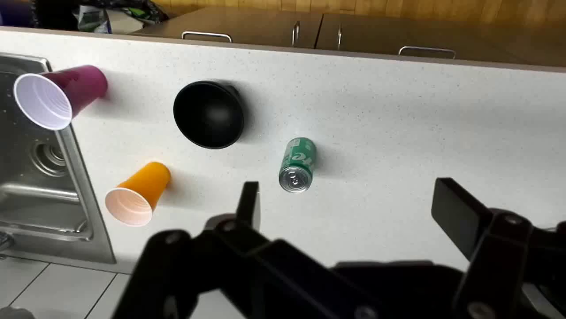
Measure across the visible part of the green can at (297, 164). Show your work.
Real span ≈ 5.4 cm
Edge pixels: (282, 162), (314, 167)
Apparent span = √((314 − 282)² + (167 − 162)²) = 32 px
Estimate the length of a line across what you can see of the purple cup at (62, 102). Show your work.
Real span ≈ 8.7 cm
Edge pixels: (58, 71), (66, 126)
Apparent span = √((66 − 58)² + (126 − 71)²) = 56 px
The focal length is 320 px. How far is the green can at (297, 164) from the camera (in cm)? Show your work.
Distance = focal length × real span ÷ apparent span = 320 × 5.4 ÷ 32 = 54.0 cm
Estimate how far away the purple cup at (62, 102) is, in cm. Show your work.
Distance = focal length × real span ÷ apparent span = 320 × 8.7 ÷ 56 = 49.7 cm
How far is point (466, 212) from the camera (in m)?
0.128
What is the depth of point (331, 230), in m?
0.715
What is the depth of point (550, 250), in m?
0.104
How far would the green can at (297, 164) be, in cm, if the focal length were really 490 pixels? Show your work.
Distance = focal length × real span ÷ apparent span = 490 × 5.4 ÷ 32 = 82.7 cm
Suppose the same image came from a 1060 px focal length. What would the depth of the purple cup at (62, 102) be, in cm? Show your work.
Distance = focal length × real span ÷ apparent span = 1060 × 8.7 ÷ 56 = 164.7 cm
